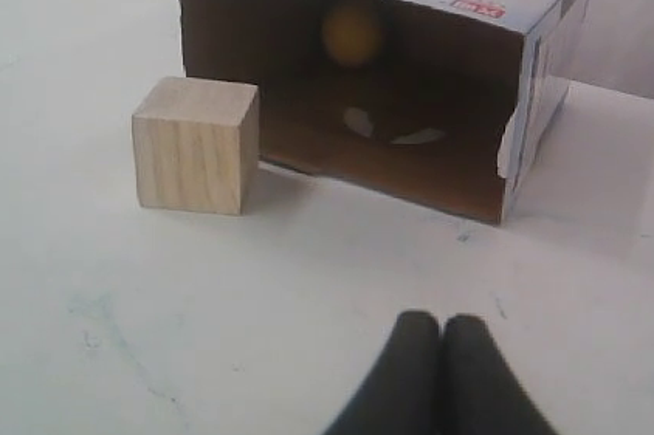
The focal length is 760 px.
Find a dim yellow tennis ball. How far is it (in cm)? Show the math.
Pixel: (352, 27)
Edge pixels: (353, 0), (353, 67)
Apparent span = 67 − 0 = 67 px
Actual span ≈ 5.8 cm
Depth = focal length × actual span / apparent span = 760 × 5.8 / 67 = 65.8 cm
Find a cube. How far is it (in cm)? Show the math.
Pixel: (197, 127)
Edge pixels: (189, 209), (199, 79)
Apparent span = √((199 − 189)² + (209 − 79)²) = 130 px
Actual span ≈ 8.0 cm
Depth = focal length × actual span / apparent span = 760 × 8.0 / 130 = 46.8 cm
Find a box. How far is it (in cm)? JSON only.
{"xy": [437, 124], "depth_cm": 59.5}
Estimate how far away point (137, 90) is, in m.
0.595
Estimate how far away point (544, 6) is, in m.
0.465
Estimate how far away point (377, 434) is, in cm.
8.1
